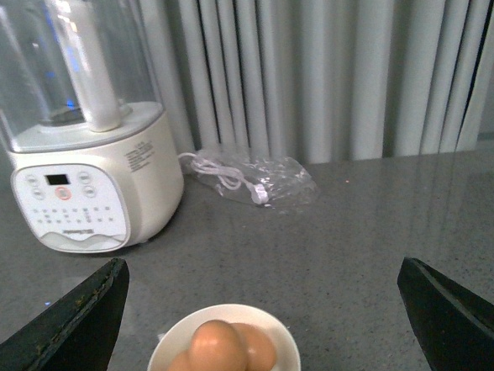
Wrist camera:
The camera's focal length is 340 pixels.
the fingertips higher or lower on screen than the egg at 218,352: higher
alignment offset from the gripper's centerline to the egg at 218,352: 2 centimeters to the left, 14 centimeters down
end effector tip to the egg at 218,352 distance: 16 centimeters
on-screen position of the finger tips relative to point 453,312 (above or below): above
